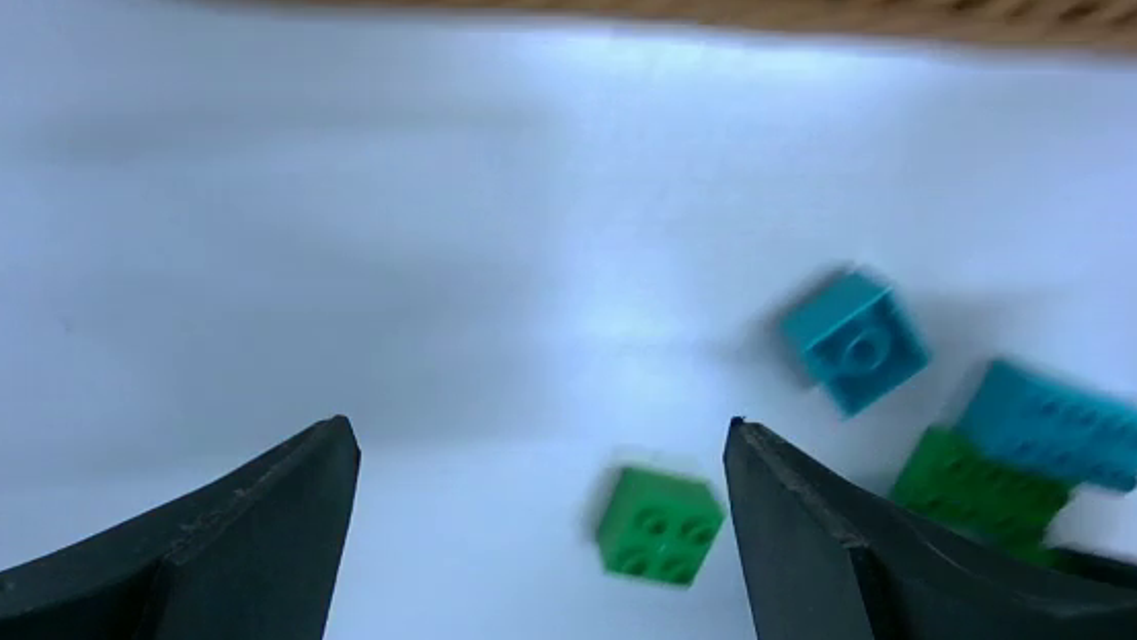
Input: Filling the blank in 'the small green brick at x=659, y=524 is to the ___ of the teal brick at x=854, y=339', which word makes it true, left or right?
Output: left
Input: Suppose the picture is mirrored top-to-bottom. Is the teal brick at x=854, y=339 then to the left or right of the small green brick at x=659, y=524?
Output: right
